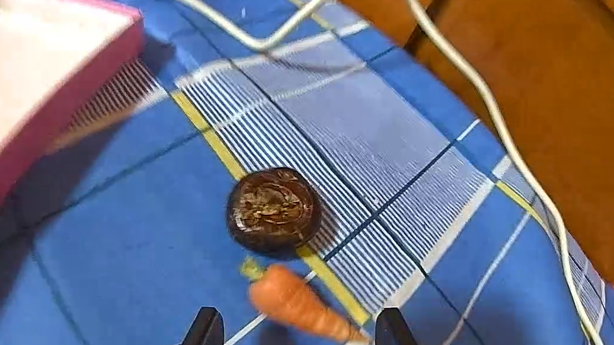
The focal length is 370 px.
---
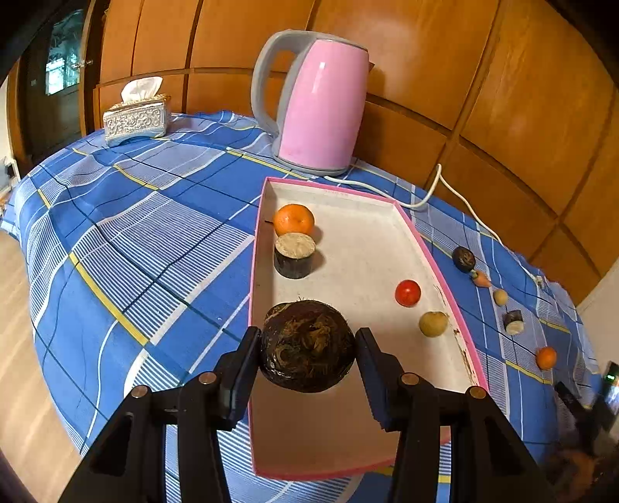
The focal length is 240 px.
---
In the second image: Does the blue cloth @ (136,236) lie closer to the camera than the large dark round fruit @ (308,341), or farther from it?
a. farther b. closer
a.
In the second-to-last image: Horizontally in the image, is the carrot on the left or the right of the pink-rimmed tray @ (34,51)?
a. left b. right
b.
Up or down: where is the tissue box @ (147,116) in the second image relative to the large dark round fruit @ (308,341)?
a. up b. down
a.
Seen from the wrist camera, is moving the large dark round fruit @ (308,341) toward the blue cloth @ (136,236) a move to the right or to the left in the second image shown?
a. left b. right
a.
